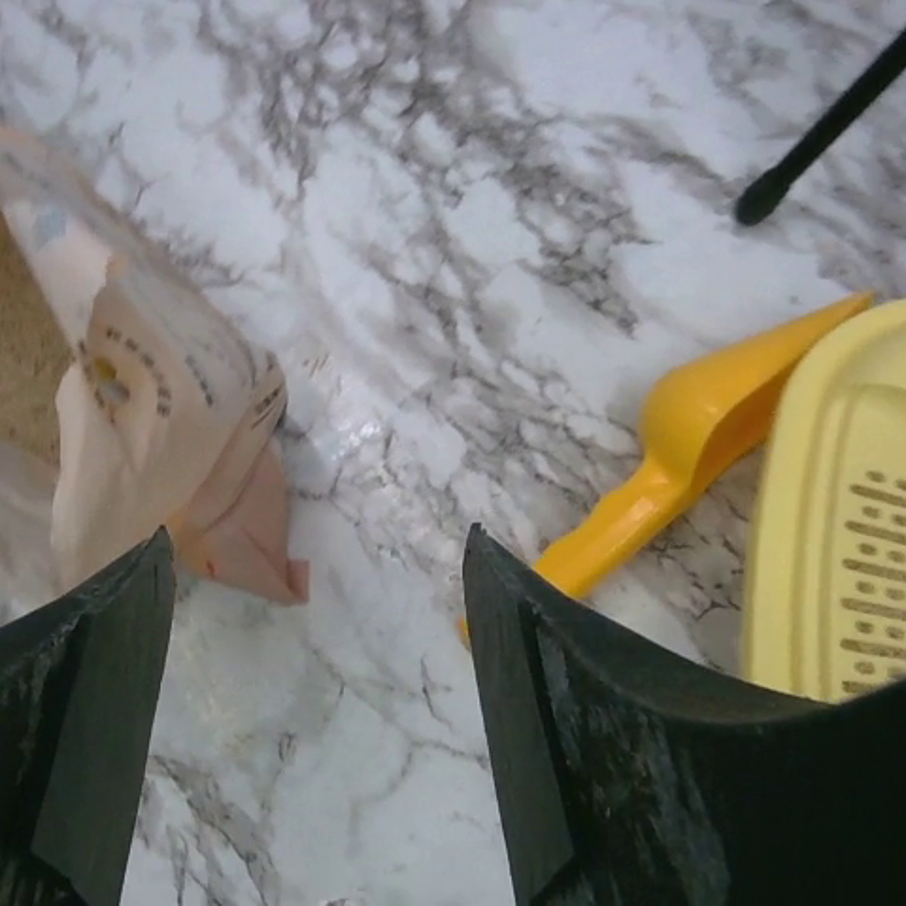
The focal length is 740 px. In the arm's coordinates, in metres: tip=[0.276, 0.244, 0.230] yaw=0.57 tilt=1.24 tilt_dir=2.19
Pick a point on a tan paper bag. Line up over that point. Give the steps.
Tan paper bag: pixel (157, 369)
Going straight down, the gripper lands at: (395, 658)
Offset right in the image ≈ -0.055 m
Offset up in the image ≈ 0.068 m
Image right, in the arm's axes = (cos(yaw), sin(yaw)) = (cos(0.57), sin(0.57)) = (0.842, 0.540)
Image up, in the arm's axes = (-sin(yaw), cos(yaw)) = (-0.540, 0.842)
Move = offset right · image right + offset up · image up = -0.055 · (0.842, 0.540) + 0.068 · (-0.540, 0.842) = (-0.083, 0.028) m
Goal = tip + move = (0.276, 0.244) + (-0.083, 0.028) = (0.193, 0.272) m
Distance to move = √((-0.083)² + 0.028²) = 0.088 m
Lined up already (within 0.02 m)? 0.088 ≥ 0.02, so no
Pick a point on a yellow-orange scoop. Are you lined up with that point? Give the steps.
Yellow-orange scoop: pixel (710, 410)
Going straight down, the gripper lands at: (395, 658)
Offset right in the image ≈ 0.137 m
Offset up in the image ≈ 0.089 m
Image right, in the arm's axes = (cos(yaw), sin(yaw)) = (cos(0.57), sin(0.57)) = (0.842, 0.540)
Image up, in the arm's axes = (-sin(yaw), cos(yaw)) = (-0.540, 0.842)
Move = offset right · image right + offset up · image up = 0.137 · (0.842, 0.540) + 0.089 · (-0.540, 0.842) = (0.067, 0.149) m
Goal = tip + move = (0.276, 0.244) + (0.067, 0.149) = (0.343, 0.393) m
Distance to move = √(0.067² + 0.149²) = 0.163 m
Lined up (within 0.02 m)? 0.163 ≥ 0.02, so no
